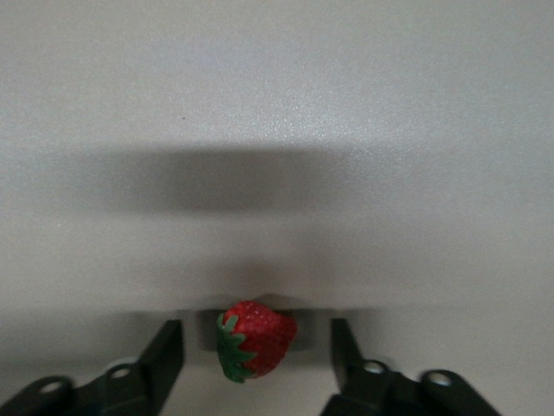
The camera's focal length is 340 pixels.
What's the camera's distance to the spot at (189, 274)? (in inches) 6.1 in
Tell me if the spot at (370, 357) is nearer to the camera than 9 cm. No
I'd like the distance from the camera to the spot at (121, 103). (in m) 0.143 m
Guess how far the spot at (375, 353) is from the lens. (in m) 0.159 m
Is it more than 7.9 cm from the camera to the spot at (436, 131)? Yes
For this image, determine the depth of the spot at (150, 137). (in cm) 14.5 cm
